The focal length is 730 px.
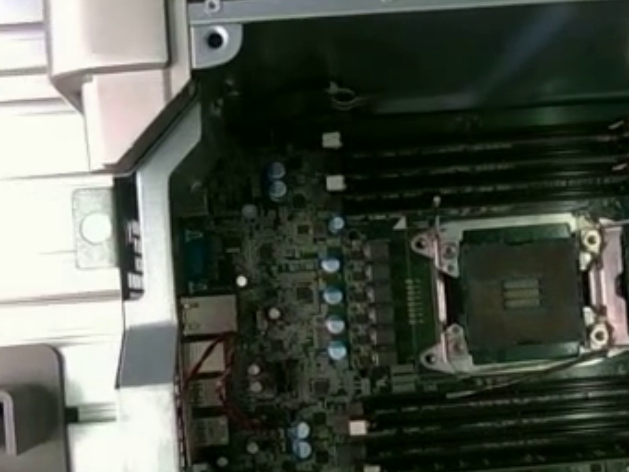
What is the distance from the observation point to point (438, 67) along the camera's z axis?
30.0cm

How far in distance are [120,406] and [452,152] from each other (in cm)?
22.2

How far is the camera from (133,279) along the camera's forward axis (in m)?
0.217

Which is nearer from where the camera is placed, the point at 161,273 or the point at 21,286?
the point at 161,273

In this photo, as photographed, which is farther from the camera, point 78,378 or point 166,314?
point 78,378

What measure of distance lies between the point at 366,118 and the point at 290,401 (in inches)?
5.53

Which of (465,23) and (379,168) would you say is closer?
(465,23)

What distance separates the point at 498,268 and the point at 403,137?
3.09 inches

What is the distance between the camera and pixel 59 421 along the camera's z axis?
356mm

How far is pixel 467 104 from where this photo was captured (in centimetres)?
35.9

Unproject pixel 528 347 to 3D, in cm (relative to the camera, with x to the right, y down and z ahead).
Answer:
(10.4, 5.4, 35.4)

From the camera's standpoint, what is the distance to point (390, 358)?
345 mm

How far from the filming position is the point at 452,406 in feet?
1.141

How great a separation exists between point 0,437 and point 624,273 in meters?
0.314

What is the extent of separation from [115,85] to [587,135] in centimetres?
24.6

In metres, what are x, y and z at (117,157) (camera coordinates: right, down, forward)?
(-0.056, -0.022, 0.209)

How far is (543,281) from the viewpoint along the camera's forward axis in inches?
14.03

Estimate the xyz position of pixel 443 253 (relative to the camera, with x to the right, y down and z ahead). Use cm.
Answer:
(6.2, 0.9, 35.4)

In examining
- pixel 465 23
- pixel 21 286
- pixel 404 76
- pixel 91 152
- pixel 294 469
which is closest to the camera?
pixel 91 152

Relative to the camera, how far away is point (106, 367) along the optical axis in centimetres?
36.3

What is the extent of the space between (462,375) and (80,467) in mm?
196

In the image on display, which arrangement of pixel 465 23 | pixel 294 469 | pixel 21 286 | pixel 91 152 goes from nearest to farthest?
pixel 91 152 < pixel 465 23 < pixel 294 469 < pixel 21 286

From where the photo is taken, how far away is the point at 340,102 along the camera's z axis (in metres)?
0.336
